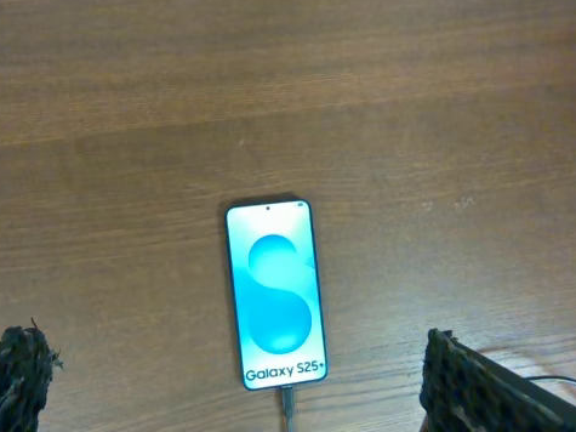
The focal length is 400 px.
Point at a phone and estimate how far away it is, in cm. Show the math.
Location: (272, 248)
Endpoints: (267, 204), (286, 385)
Span in the image = √((286 − 267)² + (385 − 204)²) = 182 px
True span ≈ 15.7 cm
Distance = focal length × true span / span in the image = 400 × 15.7 / 182 = 34.5 cm
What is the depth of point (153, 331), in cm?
33.4
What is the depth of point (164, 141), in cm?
34.1
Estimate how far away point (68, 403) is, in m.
0.324
